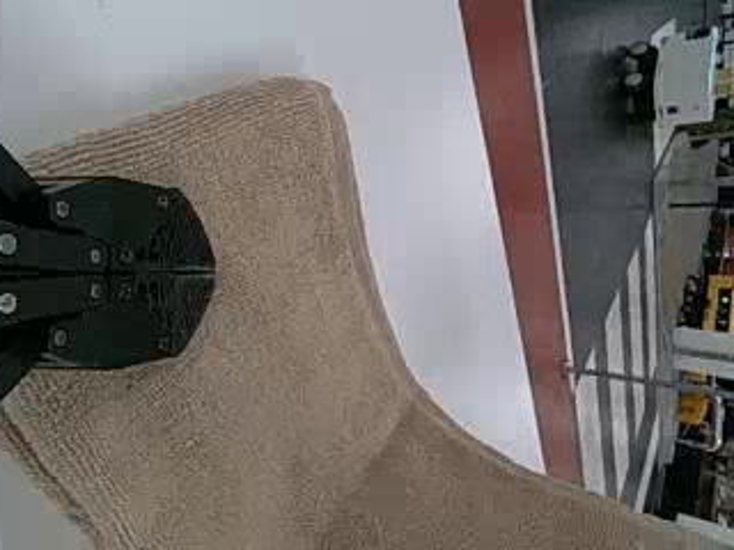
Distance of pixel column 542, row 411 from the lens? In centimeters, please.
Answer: about 305.2 cm
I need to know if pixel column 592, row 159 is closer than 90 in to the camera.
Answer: no
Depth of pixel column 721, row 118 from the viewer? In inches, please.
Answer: about 284.4 in
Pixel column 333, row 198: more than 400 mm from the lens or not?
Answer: no
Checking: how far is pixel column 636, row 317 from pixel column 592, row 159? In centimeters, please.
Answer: about 245.8 cm
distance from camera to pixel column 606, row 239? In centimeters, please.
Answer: about 418.6 cm
